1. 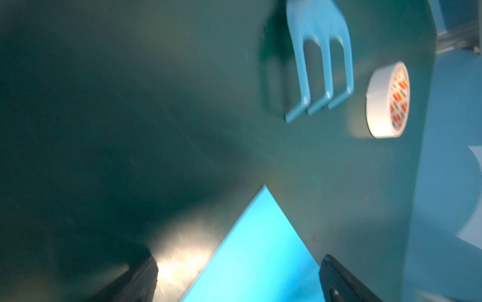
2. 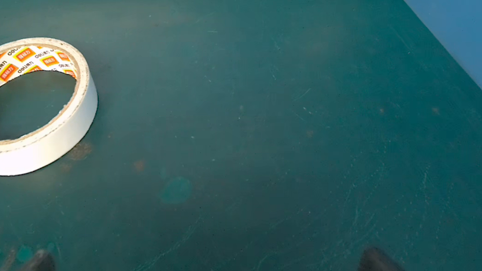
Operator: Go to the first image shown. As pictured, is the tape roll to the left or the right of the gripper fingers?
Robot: right
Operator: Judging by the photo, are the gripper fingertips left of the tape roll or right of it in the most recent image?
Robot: right
